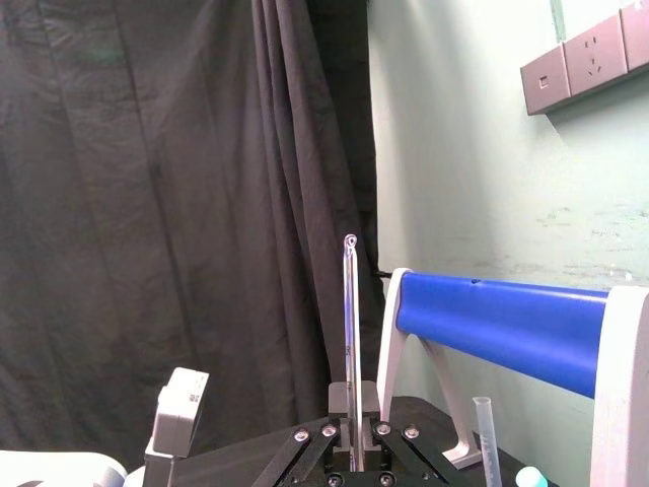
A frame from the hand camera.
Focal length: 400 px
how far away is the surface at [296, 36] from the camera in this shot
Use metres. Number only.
0.895

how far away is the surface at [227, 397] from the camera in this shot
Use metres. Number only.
1.174

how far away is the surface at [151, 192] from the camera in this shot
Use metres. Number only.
1.127

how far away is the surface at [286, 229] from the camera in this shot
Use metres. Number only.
0.996

